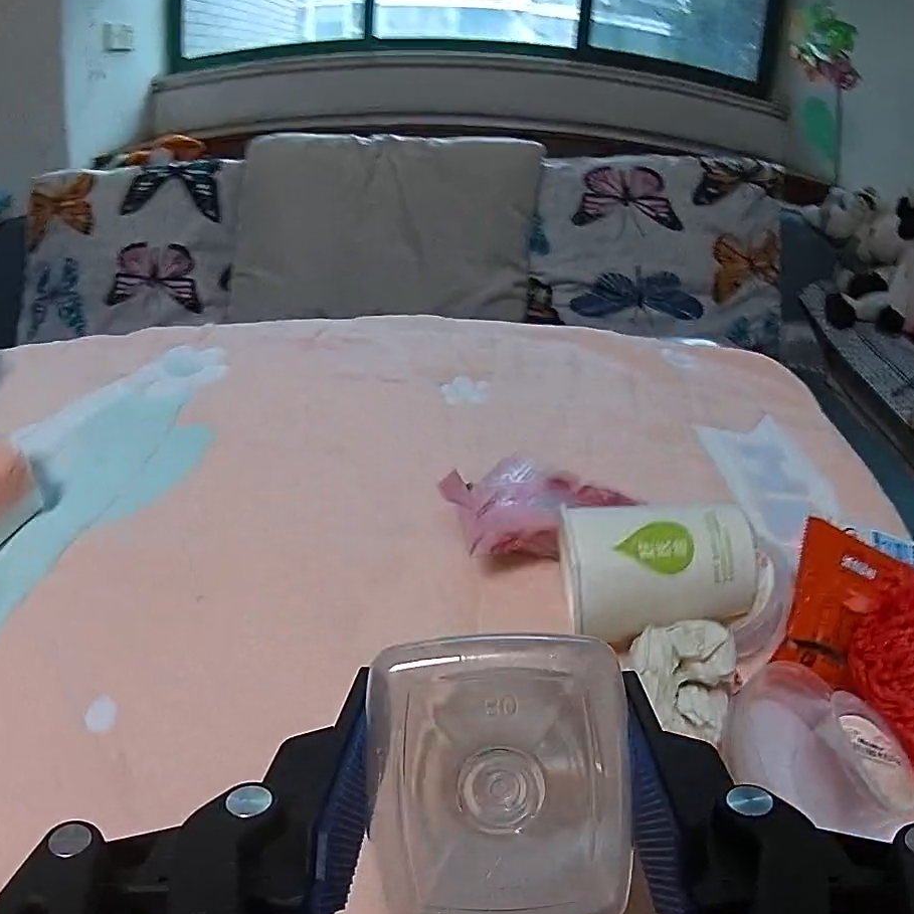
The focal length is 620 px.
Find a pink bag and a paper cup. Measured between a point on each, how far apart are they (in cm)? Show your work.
Pink bag: at (508, 511), depth: about 31.9 cm
Paper cup: at (648, 565), depth: about 24.8 cm
Offset across the image: about 6.0 cm
Depth offset = 31.9 - 24.8 = 7.1 cm
Distance = sqrt(offset across the image^2 + depth offset^2) = sqrt(6.0^2 + 7.1^2) = 9.3 cm
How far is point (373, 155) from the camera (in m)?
0.996
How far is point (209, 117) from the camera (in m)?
1.461
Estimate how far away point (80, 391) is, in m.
0.462
